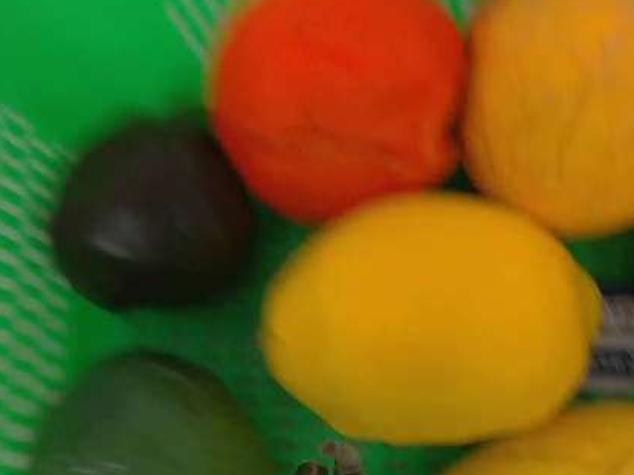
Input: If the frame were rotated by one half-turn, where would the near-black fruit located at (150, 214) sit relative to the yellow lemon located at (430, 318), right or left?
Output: right
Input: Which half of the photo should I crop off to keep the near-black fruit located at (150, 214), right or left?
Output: right
